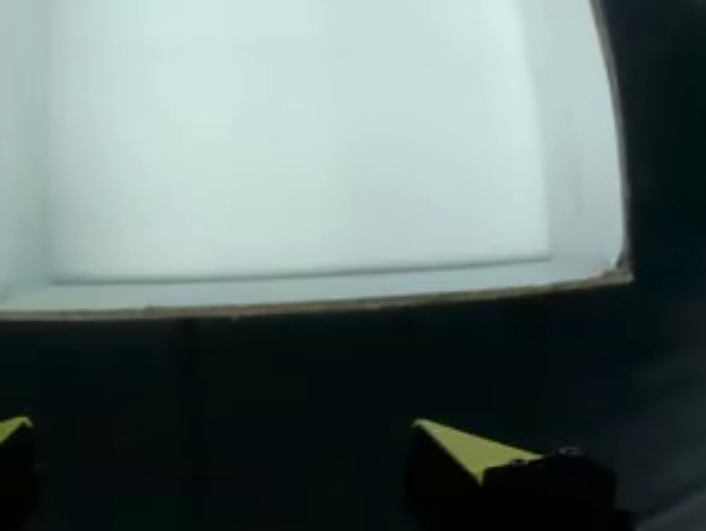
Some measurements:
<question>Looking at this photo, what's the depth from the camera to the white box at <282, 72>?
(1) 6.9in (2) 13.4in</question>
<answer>(2)</answer>
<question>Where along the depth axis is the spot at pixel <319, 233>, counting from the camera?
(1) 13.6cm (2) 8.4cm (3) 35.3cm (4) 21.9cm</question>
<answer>(3)</answer>
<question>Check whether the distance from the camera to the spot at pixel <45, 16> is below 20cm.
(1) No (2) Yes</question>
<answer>(1)</answer>
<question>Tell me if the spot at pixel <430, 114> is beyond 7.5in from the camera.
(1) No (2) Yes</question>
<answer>(2)</answer>
